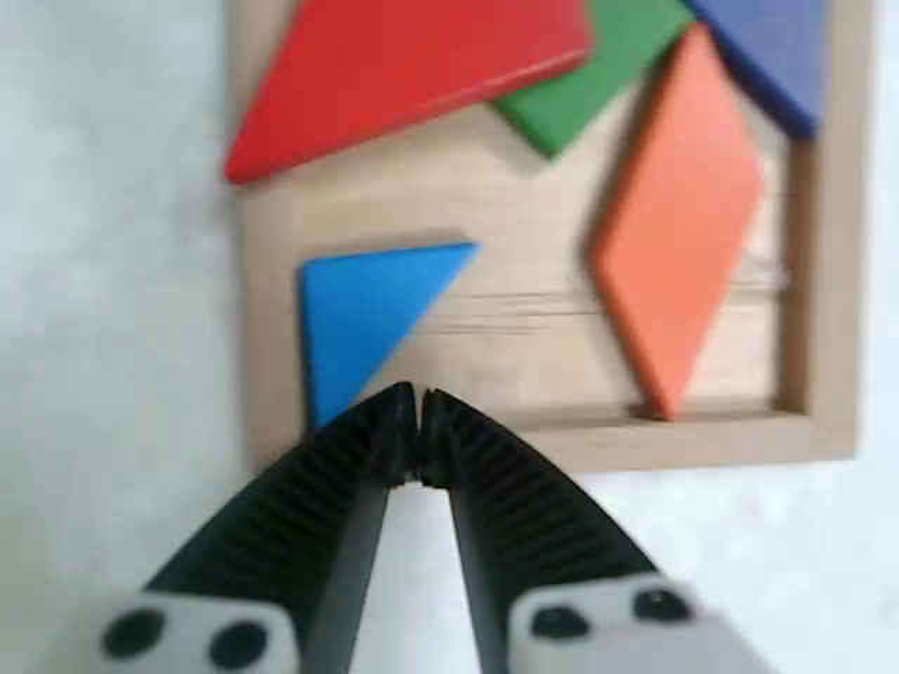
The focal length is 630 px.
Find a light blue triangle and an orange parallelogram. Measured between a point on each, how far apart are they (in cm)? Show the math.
Light blue triangle: at (363, 316), depth ≈ 13.2 cm
Orange parallelogram: at (681, 223), depth ≈ 12.9 cm
Offset across the image ≈ 6.8 cm
Depth offset = 13.2 − 12.9 = 0.3 cm
Distance = √(offset across the image² + depth offset²) = √(6.8² + 0.3²) = 6.8 cm
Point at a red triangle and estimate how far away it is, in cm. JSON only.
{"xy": [409, 69], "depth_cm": 12.3}
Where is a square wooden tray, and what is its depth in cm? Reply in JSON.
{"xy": [822, 280], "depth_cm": 13.2}
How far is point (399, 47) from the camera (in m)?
0.12
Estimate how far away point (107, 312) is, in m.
0.14
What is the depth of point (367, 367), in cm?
13.3
